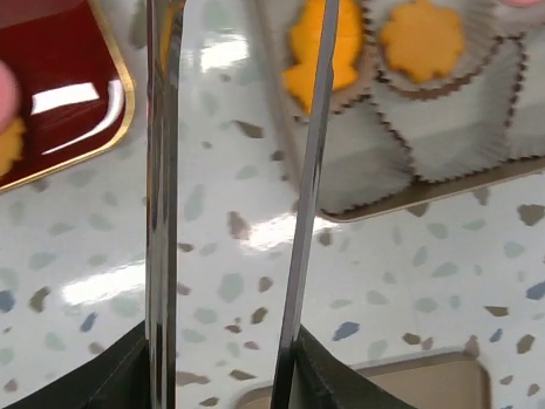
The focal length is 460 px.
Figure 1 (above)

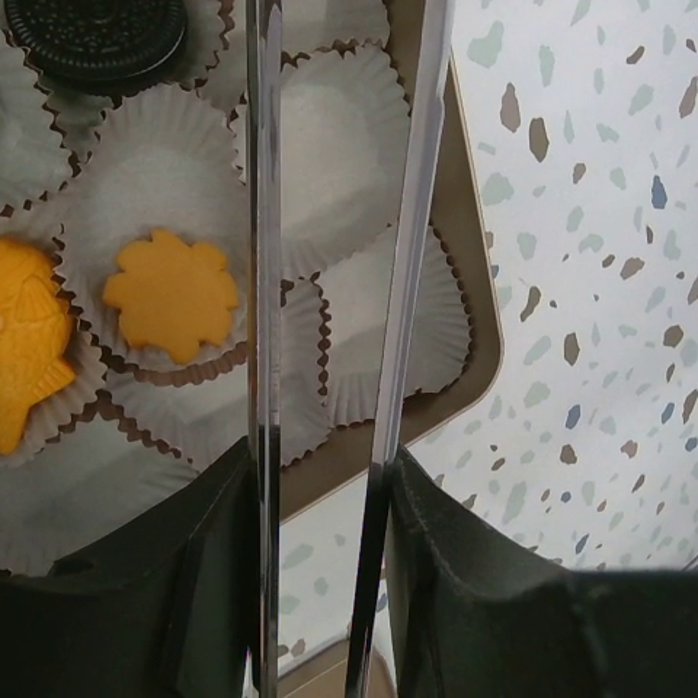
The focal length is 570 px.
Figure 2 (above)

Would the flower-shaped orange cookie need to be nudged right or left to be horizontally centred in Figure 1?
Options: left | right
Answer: left
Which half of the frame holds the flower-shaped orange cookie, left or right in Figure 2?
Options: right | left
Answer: left
